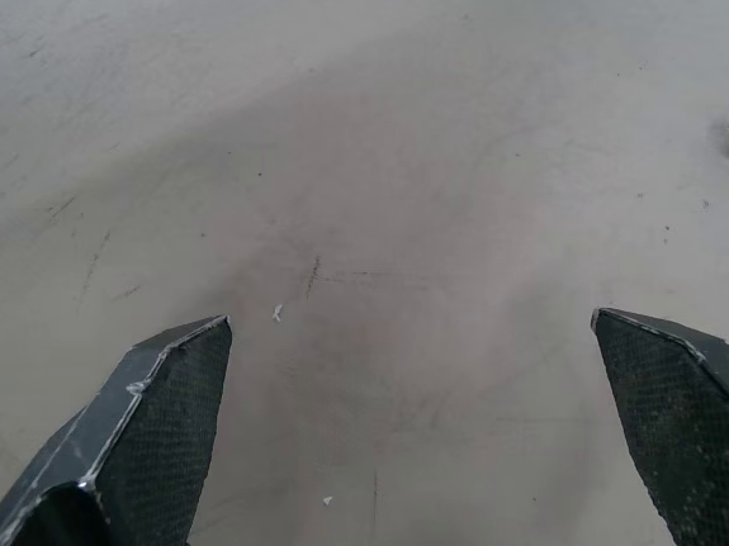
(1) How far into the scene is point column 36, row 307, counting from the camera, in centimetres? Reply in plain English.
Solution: Point column 36, row 307 appears at a camera distance of 11.6 centimetres.
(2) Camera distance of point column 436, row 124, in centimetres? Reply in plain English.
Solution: Point column 436, row 124 has a depth from the camera of 15.2 centimetres.
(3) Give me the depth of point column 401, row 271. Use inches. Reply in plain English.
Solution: The distance between the lens and point column 401, row 271 is 5.0 inches.
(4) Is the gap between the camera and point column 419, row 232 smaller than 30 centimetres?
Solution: yes
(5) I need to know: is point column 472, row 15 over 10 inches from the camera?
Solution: no
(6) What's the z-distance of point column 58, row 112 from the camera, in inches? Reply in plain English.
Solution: The distance from the camera to point column 58, row 112 is 5.6 inches.
